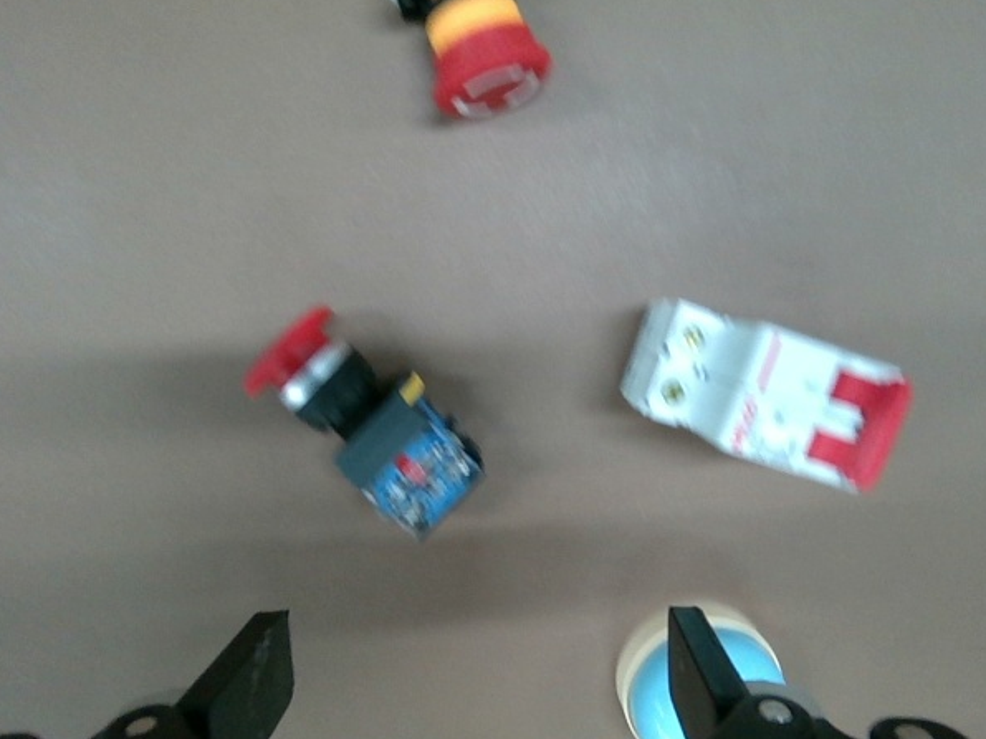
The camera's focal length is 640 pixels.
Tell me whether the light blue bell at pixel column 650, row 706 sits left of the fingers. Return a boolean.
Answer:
false
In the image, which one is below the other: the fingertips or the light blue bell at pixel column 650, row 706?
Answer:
the light blue bell at pixel column 650, row 706
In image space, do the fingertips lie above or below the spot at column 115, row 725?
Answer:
above
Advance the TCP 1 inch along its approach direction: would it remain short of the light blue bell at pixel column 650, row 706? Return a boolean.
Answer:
true
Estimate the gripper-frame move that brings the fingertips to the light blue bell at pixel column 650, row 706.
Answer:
0.057 m to the right, 0.061 m down, 0.056 m forward
